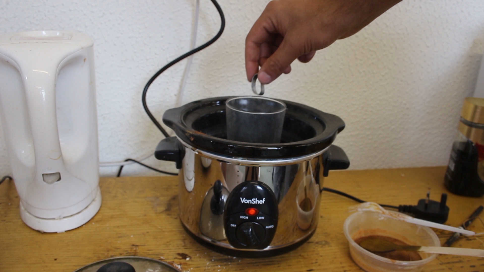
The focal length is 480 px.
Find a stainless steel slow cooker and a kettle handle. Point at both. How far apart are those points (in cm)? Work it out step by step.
Stainless steel slow cooker: at (250, 178), depth ≈ 60.4 cm
Kettle handle: at (44, 116), depth ≈ 58.1 cm
Difference in the image plane ≈ 26.4 cm
Depth difference = 60.4 − 58.1 = 2.3 cm
Distance = √(difference in the image plane² + depth difference²) = √(26.4² + 2.3²) = 26.5 cm
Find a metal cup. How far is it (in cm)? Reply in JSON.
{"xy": [255, 119], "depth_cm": 65.3}
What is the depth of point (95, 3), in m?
0.771
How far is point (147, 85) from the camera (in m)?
0.811
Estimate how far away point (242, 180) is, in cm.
60.6
